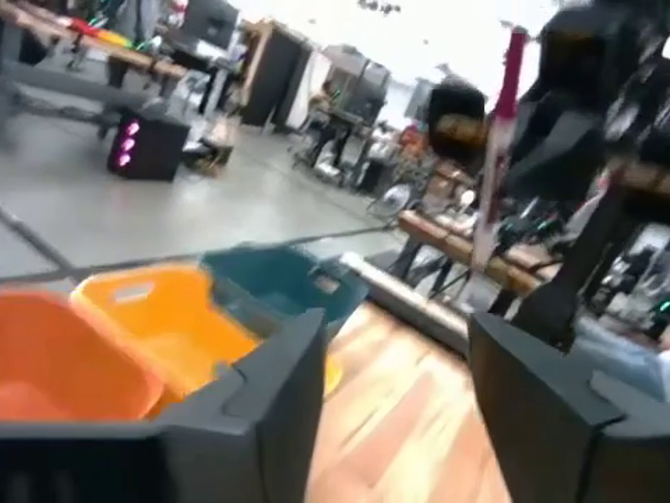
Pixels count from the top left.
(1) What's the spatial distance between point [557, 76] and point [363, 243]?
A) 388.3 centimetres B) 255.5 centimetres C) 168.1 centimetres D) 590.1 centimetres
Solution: A
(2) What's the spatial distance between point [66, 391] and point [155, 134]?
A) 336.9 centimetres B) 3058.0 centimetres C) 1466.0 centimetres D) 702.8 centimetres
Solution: A
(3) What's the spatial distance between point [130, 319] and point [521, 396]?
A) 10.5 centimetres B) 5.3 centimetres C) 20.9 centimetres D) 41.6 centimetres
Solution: D
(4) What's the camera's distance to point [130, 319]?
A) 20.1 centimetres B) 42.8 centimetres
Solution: B
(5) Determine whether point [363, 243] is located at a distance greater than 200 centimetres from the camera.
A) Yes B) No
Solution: A
